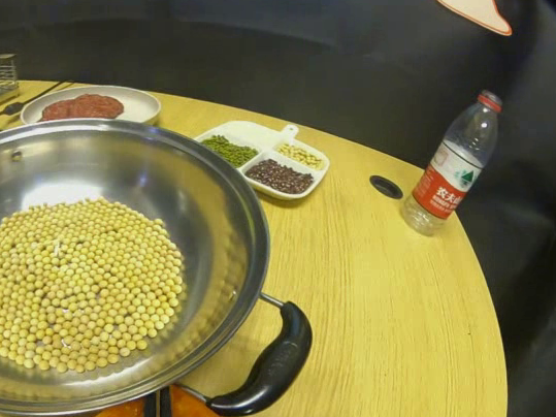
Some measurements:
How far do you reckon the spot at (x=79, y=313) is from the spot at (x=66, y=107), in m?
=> It's about 0.397 m.
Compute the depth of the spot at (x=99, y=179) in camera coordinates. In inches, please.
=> 10.1 in from the camera.
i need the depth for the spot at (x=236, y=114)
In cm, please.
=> The camera is 59.3 cm from the spot at (x=236, y=114).
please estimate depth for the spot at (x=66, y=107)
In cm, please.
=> I'd estimate 40.9 cm.
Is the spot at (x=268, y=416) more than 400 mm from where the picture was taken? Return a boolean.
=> false
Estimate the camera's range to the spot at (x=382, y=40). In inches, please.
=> That's 20.6 in.
